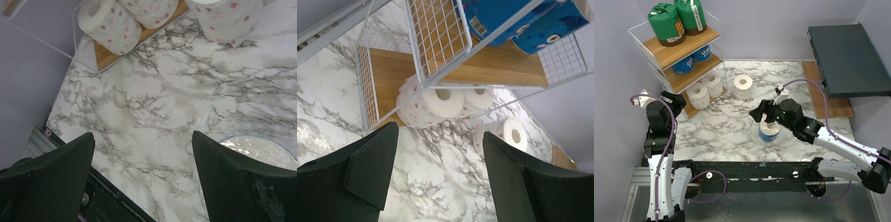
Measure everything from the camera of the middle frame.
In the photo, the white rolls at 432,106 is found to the left of the gripper.
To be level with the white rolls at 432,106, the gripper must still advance 145 mm.
